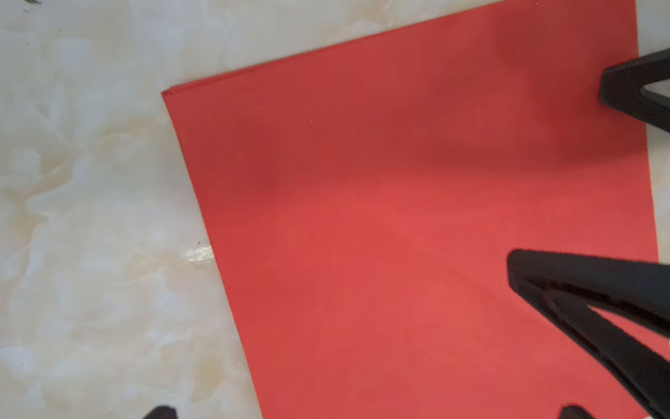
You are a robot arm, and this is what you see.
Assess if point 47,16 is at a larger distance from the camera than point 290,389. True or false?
False

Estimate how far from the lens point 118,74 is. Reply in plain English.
Approximately 17.1 centimetres.

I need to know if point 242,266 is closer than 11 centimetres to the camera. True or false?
False

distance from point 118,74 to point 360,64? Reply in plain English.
Approximately 9.4 centimetres.

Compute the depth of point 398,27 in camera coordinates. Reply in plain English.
Estimated at 16.5 centimetres.

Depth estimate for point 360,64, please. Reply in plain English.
16.7 centimetres, roughly.

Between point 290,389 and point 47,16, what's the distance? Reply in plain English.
About 17.3 centimetres, straight-line.

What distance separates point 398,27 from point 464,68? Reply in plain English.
~3.1 centimetres

